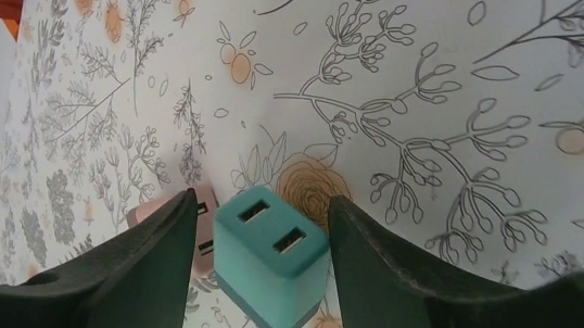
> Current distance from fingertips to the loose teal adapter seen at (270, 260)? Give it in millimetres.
Approximately 21 millimetres.
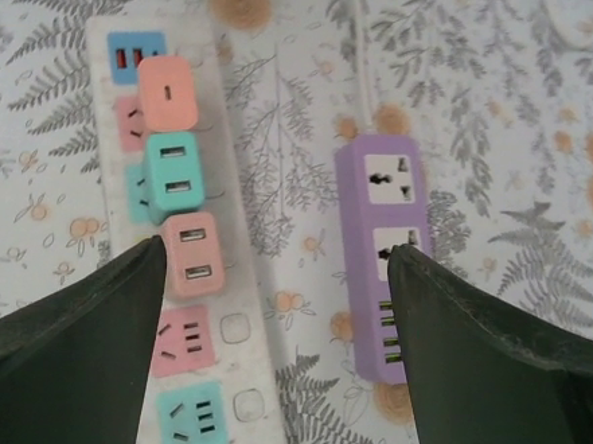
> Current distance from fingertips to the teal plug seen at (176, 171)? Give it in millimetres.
Approximately 127 millimetres.
